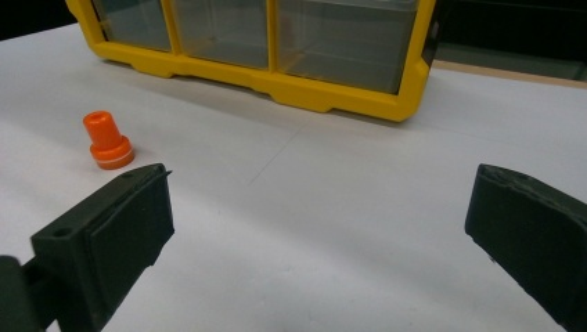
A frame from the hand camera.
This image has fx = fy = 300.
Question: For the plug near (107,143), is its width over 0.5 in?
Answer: Yes.

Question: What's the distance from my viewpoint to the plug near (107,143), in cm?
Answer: ~20.5 cm.

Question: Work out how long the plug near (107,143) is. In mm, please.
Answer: ~39 mm.

